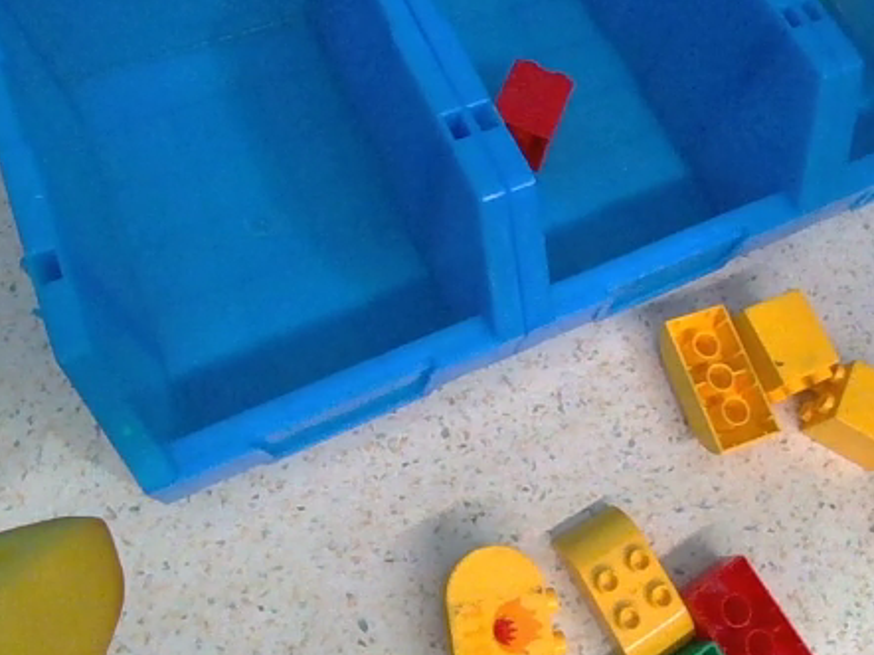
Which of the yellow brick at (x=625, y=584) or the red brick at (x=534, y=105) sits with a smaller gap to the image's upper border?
the red brick
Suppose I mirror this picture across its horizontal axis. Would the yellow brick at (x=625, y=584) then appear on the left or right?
right
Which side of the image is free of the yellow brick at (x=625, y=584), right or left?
left
